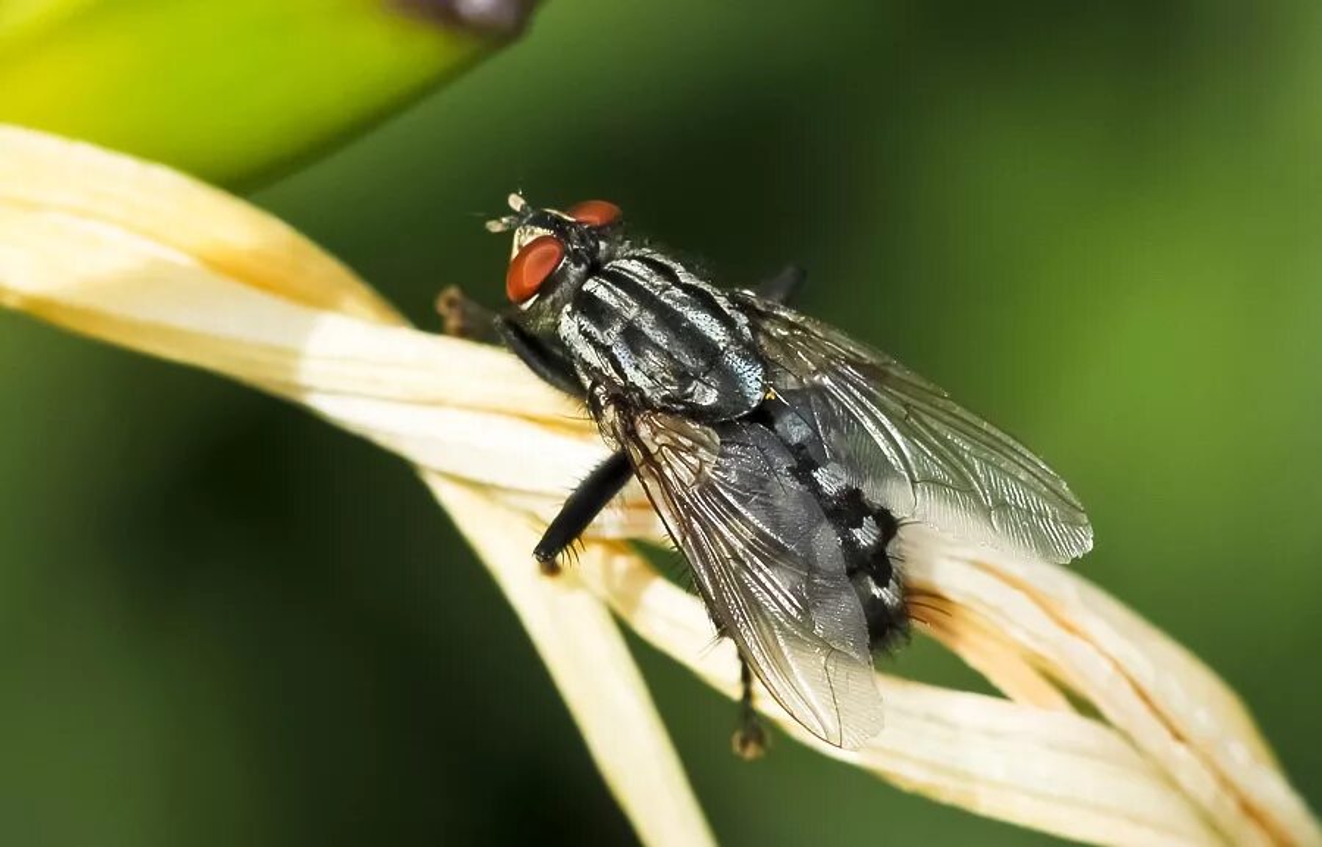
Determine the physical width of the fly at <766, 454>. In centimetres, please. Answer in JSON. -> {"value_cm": 0.8}
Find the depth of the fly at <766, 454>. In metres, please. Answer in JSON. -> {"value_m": 0.046}
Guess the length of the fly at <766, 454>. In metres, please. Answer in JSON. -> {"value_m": 0.013}
